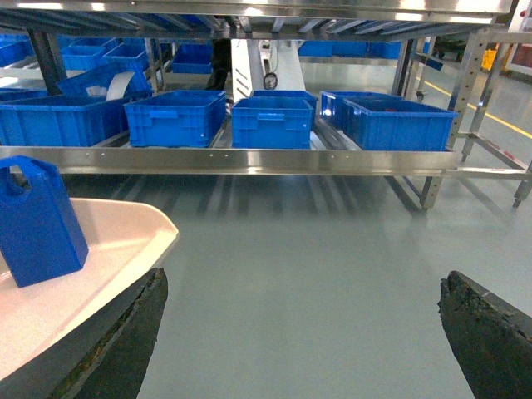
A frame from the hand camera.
Where does the tray at (130, 236) sit, left or right, with respect to the gripper?
[1] left
[2] right
Answer: 1
What's the range from the camera to the tray at (130, 236)?
[1] 45.1 centimetres
[2] 30.0 centimetres
[3] 19.9 centimetres
Answer: 2
